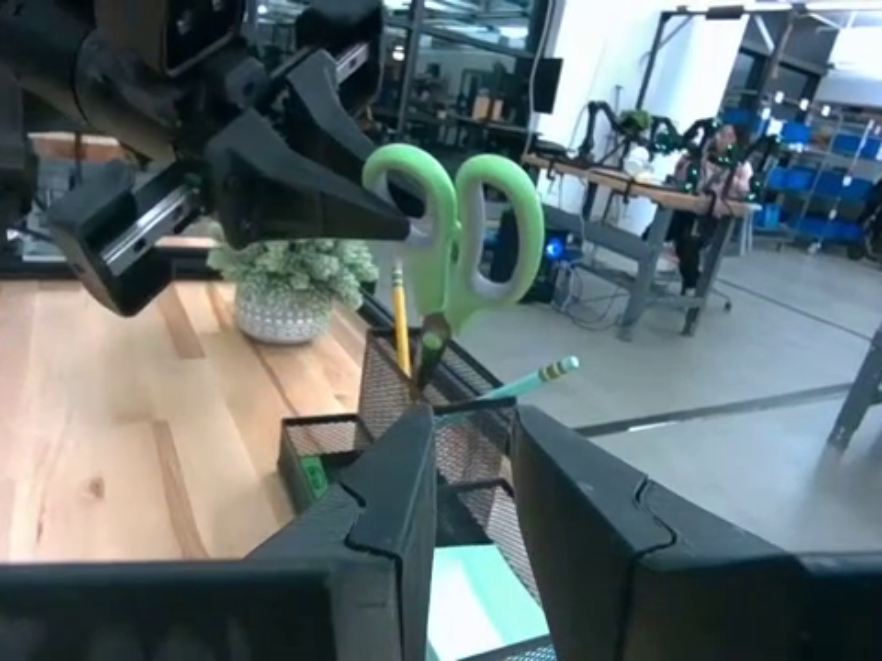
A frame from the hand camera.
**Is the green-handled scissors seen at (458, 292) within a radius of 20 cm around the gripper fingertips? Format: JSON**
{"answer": true}

